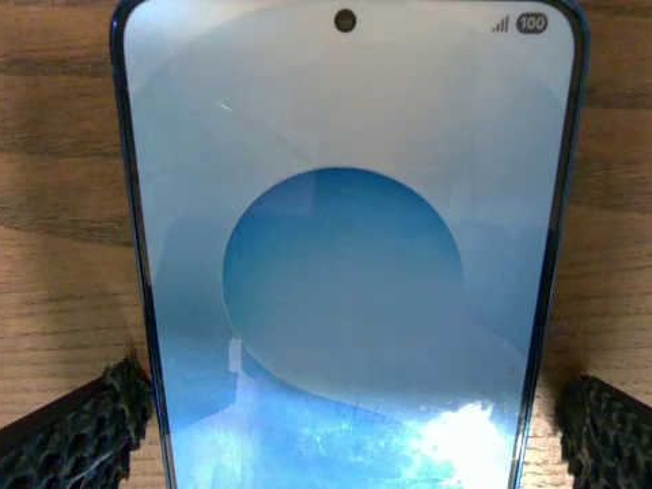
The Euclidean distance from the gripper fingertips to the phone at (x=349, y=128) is 2.3 inches.
